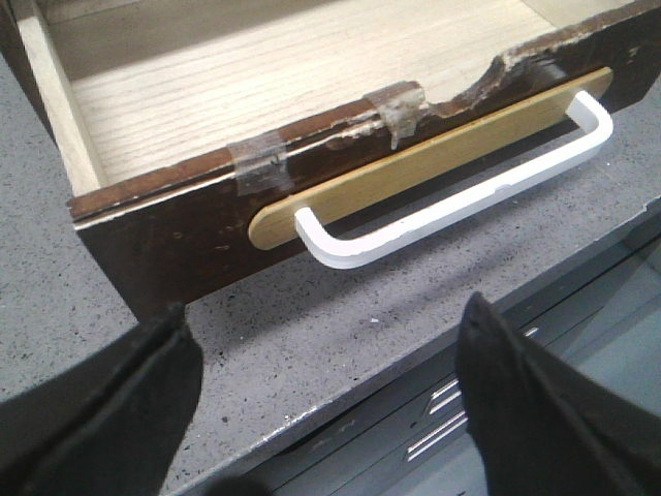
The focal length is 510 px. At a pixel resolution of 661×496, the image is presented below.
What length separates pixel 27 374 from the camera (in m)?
0.33

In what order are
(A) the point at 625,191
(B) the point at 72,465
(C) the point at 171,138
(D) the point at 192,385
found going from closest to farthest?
1. (B) the point at 72,465
2. (D) the point at 192,385
3. (C) the point at 171,138
4. (A) the point at 625,191

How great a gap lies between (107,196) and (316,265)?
0.721 feet

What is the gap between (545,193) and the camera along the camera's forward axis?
1.338 ft

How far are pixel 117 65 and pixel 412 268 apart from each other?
238 mm

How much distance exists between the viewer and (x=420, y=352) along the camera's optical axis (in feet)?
1.13

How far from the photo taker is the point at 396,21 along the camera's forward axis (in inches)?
13.44

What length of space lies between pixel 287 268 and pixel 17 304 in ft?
0.62

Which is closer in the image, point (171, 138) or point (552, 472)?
point (552, 472)

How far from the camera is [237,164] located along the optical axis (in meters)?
0.18

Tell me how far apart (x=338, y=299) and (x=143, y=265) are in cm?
18.6

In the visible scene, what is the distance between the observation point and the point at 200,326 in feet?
1.13

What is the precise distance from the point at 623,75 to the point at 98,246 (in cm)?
26.3

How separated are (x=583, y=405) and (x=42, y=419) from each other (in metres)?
0.08

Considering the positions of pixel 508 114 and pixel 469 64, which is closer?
pixel 508 114

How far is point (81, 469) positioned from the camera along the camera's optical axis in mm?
70

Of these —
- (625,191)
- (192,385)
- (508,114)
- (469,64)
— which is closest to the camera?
(192,385)

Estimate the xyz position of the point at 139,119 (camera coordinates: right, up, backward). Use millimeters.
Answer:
(-109, 60, -290)

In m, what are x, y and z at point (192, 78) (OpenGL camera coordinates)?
(-0.084, 0.089, -0.309)

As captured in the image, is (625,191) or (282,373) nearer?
(282,373)

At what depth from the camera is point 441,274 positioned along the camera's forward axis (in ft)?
1.21

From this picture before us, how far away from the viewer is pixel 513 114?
23.4 centimetres

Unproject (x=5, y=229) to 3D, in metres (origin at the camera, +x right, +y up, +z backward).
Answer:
(-0.253, -0.004, -0.396)
